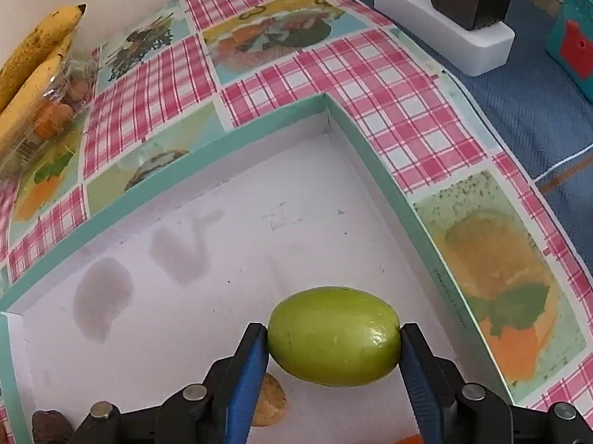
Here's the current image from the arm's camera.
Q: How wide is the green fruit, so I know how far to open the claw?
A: 0.045 meters
